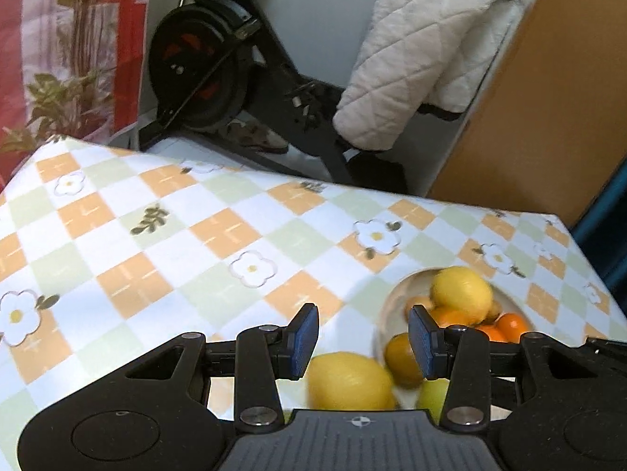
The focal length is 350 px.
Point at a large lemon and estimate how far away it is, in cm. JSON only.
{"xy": [457, 288], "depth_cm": 31.8}
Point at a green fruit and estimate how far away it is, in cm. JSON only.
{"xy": [431, 398], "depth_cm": 24.0}
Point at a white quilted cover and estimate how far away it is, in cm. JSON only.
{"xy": [441, 22], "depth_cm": 61.2}
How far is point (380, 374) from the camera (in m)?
0.23
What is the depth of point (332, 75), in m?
1.21
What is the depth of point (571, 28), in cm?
44.5
